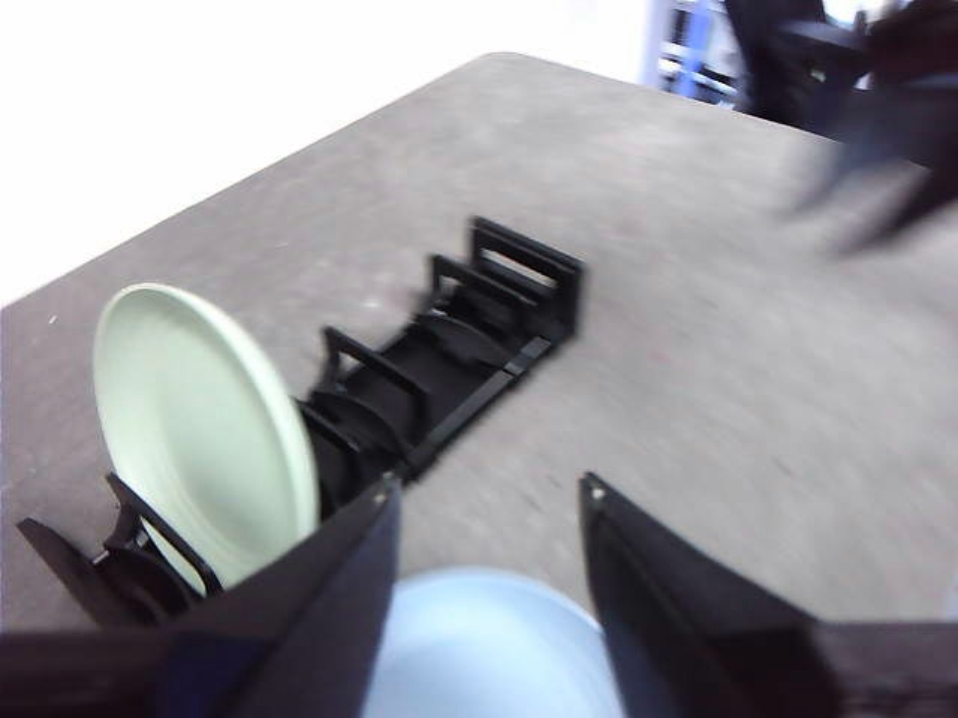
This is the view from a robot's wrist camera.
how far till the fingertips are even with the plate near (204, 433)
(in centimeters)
About 26.3 centimeters
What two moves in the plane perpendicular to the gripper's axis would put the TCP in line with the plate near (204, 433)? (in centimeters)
Left 17.6 centimeters, down 11.7 centimeters
